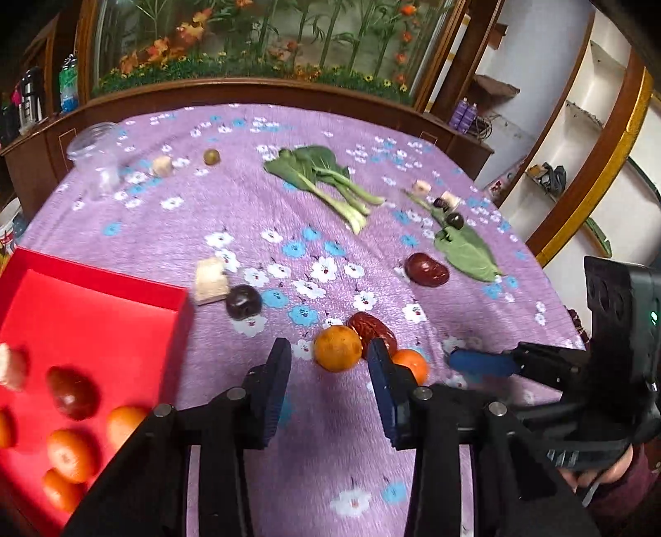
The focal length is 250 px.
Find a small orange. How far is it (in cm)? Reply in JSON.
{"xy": [337, 348], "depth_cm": 16.3}
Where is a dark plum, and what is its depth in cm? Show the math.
Location: (242, 302)
Opposite edges: (238, 285), (248, 318)
Span in the image = √((248 − 238)² + (318 − 285)²) = 34 px
Physical span ≈ 2.6 cm
Depth = focal length × physical span / span in the image = 250 × 2.6 / 34 = 19.1 cm
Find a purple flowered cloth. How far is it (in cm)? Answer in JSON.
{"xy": [174, 231], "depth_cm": 21.8}
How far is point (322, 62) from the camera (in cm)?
91.0
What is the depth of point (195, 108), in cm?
41.5
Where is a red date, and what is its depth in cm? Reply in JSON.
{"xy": [372, 328], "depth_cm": 18.7}
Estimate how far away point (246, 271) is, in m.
0.212
